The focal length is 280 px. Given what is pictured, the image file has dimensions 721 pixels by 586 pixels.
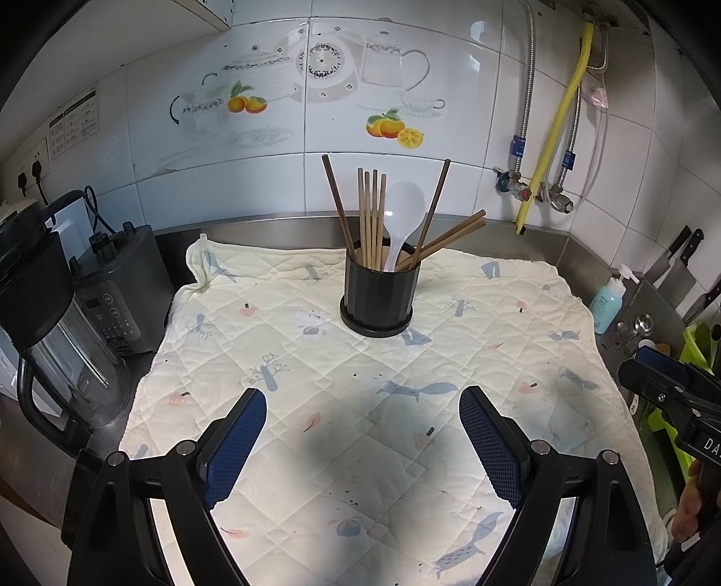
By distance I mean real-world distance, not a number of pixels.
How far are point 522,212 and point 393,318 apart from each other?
15.68 inches

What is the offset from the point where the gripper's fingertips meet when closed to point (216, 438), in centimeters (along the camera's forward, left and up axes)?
(-5.6, 4.6, -0.6)

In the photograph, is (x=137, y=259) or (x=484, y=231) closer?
(x=137, y=259)

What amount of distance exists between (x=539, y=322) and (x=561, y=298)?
0.397 feet

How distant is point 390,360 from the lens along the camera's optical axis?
0.375m

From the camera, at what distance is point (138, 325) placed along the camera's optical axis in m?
0.311

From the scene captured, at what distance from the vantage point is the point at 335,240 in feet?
1.592

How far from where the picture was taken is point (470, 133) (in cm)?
39.9

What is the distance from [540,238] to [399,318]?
17.19 inches

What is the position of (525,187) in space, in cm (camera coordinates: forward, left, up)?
(40.5, -29.9, 22.8)

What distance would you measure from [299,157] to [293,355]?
1.034 ft

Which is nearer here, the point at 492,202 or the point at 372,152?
the point at 372,152

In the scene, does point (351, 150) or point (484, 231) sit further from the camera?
point (484, 231)

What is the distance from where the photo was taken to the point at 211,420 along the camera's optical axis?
28.0cm

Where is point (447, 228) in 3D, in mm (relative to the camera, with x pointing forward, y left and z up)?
(500, -167, 163)

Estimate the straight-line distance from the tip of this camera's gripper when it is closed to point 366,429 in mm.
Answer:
192

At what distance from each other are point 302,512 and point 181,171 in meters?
0.532

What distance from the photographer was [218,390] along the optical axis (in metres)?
0.313

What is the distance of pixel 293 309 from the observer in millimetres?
436

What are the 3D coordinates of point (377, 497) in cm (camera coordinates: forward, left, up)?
(23.6, -1.7, -18.6)

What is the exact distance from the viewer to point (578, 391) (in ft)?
1.083

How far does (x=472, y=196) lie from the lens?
0.488 meters

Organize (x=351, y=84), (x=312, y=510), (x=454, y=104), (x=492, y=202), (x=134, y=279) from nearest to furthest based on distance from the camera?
(x=312, y=510) → (x=134, y=279) → (x=351, y=84) → (x=454, y=104) → (x=492, y=202)

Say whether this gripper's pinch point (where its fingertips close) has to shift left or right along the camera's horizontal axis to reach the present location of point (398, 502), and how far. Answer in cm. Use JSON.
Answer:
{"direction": "right", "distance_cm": 3.8}

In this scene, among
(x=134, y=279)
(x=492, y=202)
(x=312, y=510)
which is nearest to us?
(x=312, y=510)

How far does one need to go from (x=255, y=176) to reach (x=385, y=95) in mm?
256

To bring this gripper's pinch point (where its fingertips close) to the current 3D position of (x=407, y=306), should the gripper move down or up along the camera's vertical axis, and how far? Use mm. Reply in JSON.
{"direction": "up", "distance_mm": 44}
